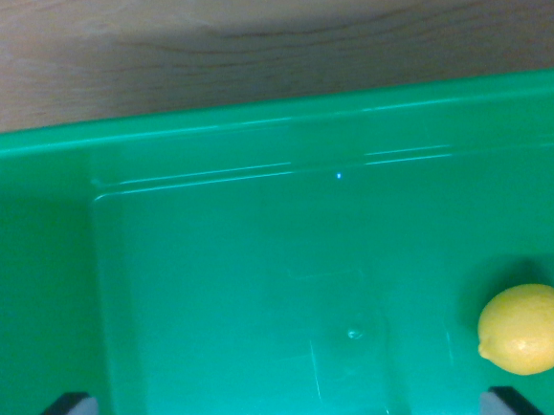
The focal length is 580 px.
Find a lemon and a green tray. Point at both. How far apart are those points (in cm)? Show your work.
Lemon: at (528, 324), depth ≈ 35.4 cm
Green tray: at (296, 256), depth ≈ 40.5 cm
Offset in the image plane ≈ 14.4 cm
Depth offset = 40.5 - 35.4 = 5.1 cm
Total distance = √(offset in the image plane² + depth offset²) = √(14.4² + 5.1²) = 15.3 cm
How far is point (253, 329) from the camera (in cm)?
40.7
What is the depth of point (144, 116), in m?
0.275
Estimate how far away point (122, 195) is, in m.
0.406
